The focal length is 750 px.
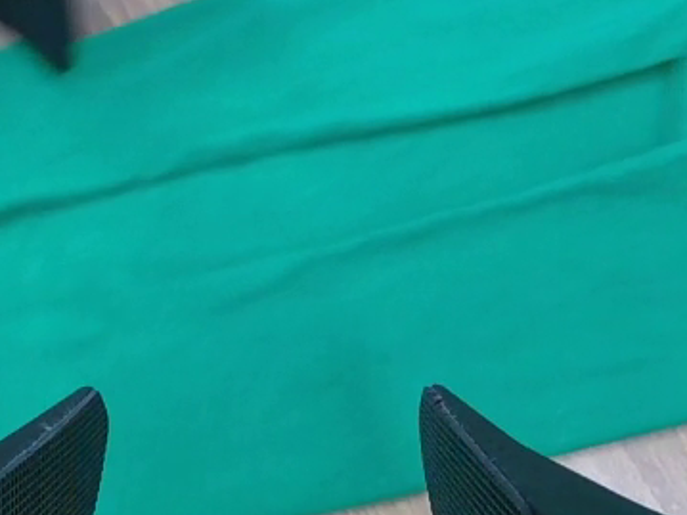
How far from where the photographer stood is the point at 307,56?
1.194 feet

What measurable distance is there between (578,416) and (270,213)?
0.157 metres

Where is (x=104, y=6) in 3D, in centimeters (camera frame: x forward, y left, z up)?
(39.0, 12.5, 13.0)

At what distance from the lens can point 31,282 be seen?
0.347 meters

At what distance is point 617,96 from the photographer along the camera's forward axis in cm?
33.8

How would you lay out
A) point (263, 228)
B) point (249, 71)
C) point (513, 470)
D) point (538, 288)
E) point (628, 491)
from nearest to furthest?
point (513, 470) → point (628, 491) → point (538, 288) → point (263, 228) → point (249, 71)

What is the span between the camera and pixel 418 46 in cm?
35.9

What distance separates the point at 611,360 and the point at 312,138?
0.161 meters

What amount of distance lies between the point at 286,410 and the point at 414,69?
166mm

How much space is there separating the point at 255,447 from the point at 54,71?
216mm

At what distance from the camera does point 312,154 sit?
349mm

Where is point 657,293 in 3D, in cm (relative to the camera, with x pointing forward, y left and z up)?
(31.1, -12.6, -1.5)

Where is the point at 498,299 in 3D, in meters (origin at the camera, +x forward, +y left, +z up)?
(0.320, -0.064, -0.018)

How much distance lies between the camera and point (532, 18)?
0.355 m

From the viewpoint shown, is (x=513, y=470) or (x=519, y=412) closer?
(x=513, y=470)

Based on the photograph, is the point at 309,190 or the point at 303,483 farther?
the point at 309,190

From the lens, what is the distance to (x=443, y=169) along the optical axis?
13.37 inches

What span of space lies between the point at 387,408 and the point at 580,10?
0.199 metres

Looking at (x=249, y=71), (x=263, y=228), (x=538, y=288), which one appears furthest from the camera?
(x=249, y=71)

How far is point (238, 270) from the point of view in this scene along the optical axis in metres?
0.337

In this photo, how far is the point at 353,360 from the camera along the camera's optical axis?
0.319 m

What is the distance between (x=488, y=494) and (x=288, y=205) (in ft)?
0.836

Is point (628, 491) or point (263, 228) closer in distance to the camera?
point (628, 491)
